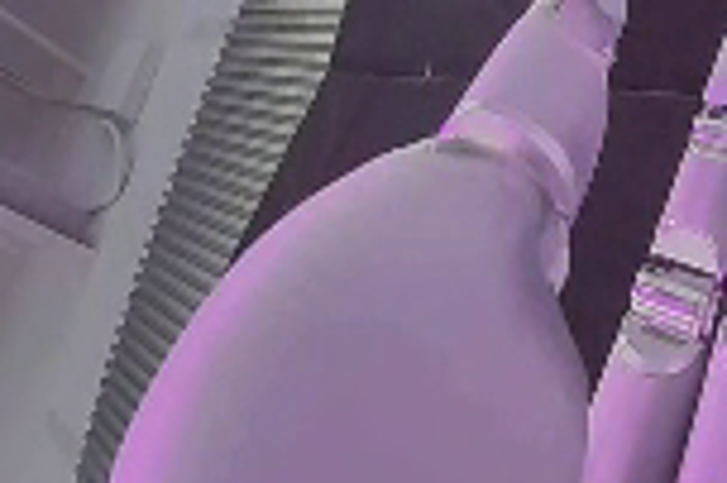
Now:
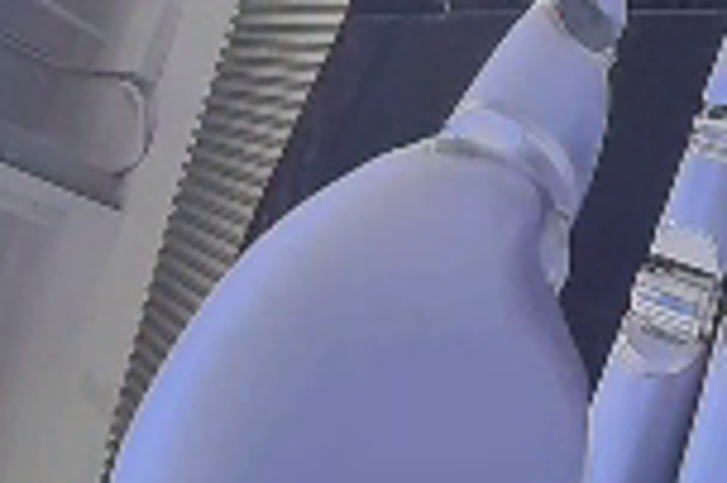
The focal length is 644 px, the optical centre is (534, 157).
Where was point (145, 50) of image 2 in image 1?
[126, 88]
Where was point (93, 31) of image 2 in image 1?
[75, 64]
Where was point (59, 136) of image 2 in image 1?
[36, 167]
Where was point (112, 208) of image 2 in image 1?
[85, 245]
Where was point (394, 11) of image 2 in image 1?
[375, 72]
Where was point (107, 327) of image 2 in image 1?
[75, 364]
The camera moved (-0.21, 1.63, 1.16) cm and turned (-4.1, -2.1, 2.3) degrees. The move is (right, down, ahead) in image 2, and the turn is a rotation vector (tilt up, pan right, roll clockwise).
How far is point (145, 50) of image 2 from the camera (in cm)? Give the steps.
Match in image 1: (126, 88)
Lens distortion: too large to triangulate
Depth ≈ 171.5 cm
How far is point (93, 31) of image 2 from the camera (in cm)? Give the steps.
Match in image 1: (75, 64)
Lens distortion: too large to triangulate
Depth ≈ 169.5 cm
